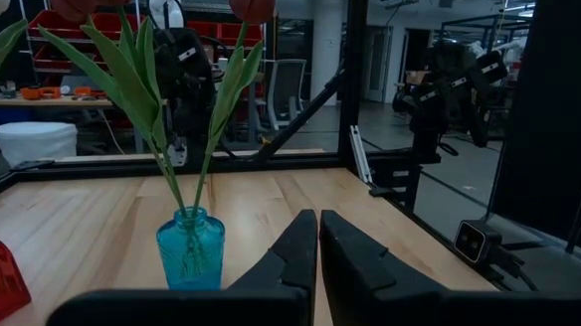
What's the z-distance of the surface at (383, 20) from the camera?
502.3 cm
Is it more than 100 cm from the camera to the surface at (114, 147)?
yep
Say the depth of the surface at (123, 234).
47.6 cm
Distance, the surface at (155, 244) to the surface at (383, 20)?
538.3 cm
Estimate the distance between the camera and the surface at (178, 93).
59.8 cm
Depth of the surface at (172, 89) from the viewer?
57.9 cm
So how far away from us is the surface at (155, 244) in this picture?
45.5 cm
